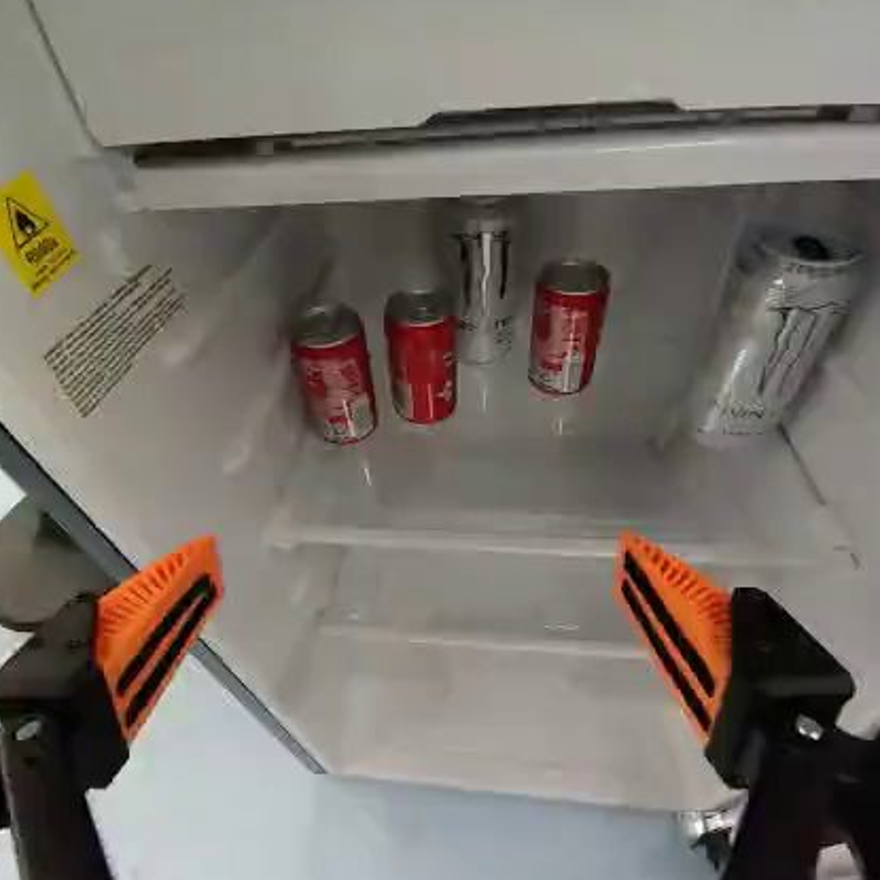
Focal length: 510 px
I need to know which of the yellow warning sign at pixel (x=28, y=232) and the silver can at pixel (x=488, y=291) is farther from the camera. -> It's the silver can.
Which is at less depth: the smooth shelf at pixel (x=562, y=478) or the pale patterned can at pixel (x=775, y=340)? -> Closer: the pale patterned can
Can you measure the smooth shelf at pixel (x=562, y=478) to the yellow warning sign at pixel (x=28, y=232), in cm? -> About 53.2 centimeters, straight-line.
